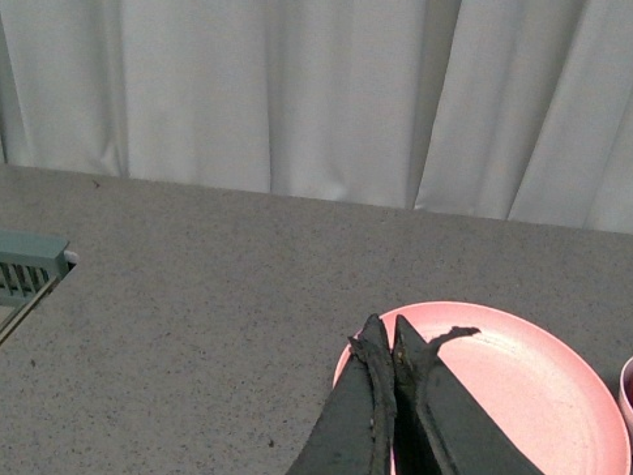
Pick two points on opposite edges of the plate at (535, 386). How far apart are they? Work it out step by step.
Real size ≈ 20.9 cm
Edges: (429, 302), (629, 474)
Size in the image = √((629 − 429)² + (474 − 302)²) = 264 px
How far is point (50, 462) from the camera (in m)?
0.382
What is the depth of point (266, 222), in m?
0.674
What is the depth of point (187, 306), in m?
0.533
